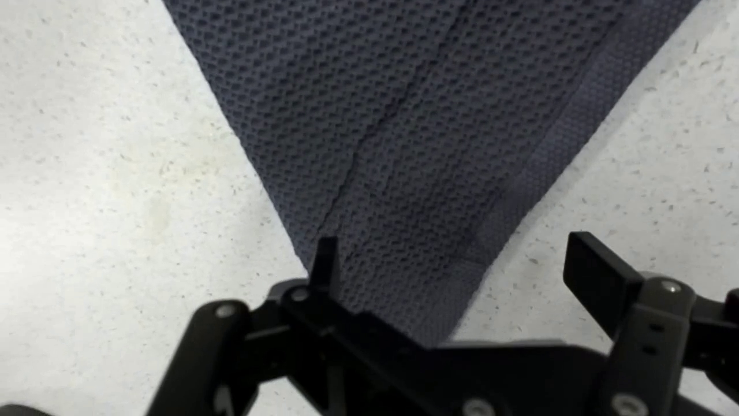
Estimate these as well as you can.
Operator: Need to know the nearer one: the surface at (227, 26) or the surface at (79, 116).
Robot: surface at (227, 26)
Operator: What's the z-distance of the surface at (534, 268) from the camera in m?
Robot: 0.217
Operator: I want the one farther from the camera, the surface at (48, 253) or the surface at (400, 296).
Robot: surface at (48, 253)
Operator: Please report the distance between the lens and the surface at (423, 119). [m]
Robot: 0.186
Operator: How far from the camera would you say the surface at (484, 330) is in m?
Robot: 0.241
